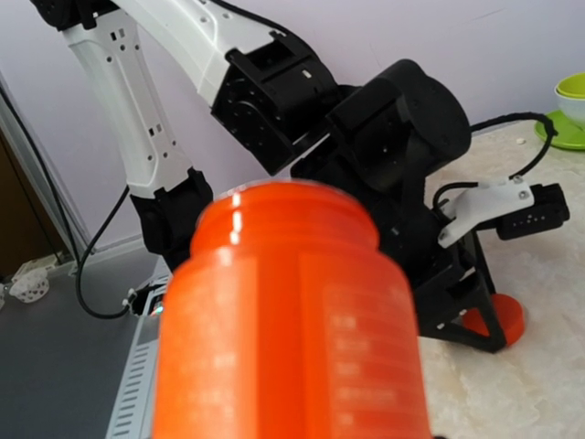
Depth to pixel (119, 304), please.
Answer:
618 mm
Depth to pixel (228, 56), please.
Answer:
305 mm
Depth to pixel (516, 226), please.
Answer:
309 mm
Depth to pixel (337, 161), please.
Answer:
307 mm
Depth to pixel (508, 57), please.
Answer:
714 mm
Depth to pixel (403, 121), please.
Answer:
259 mm
